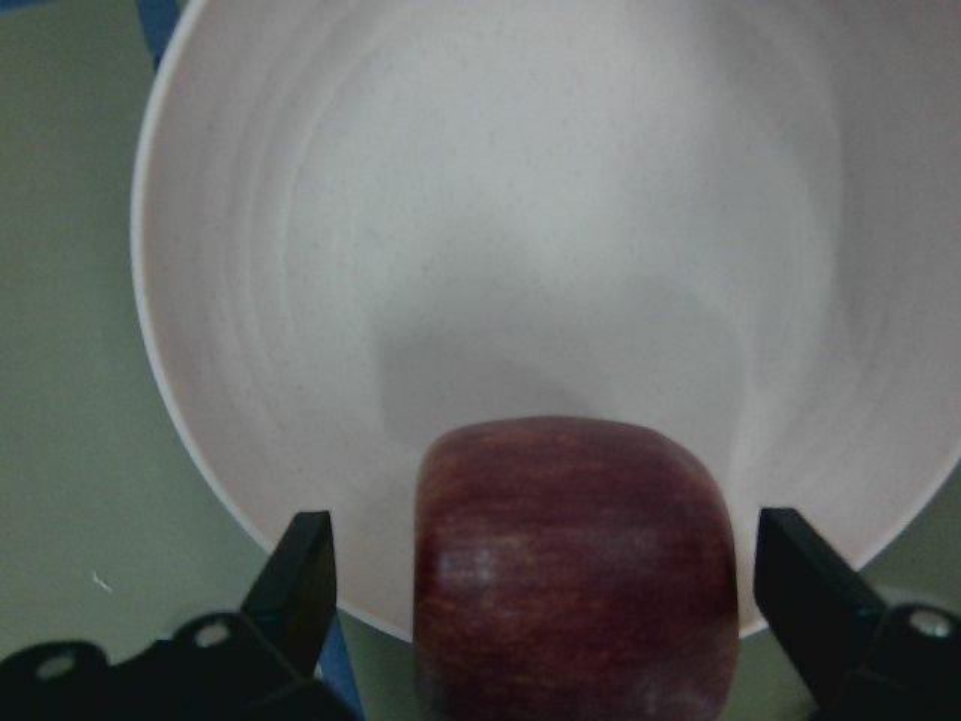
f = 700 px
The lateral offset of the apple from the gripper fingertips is 0.4cm to the right.
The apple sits 12.0cm from the camera.
